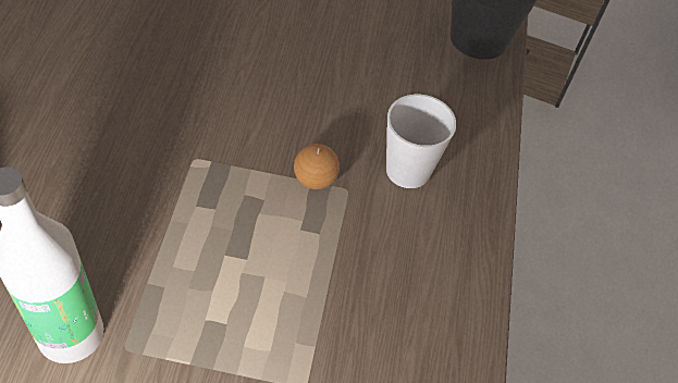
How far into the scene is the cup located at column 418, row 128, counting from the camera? 107.6 centimetres
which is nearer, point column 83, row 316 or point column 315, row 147 point column 83, row 316
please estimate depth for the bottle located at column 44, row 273 73.9 centimetres
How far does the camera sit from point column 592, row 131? 230.4 centimetres
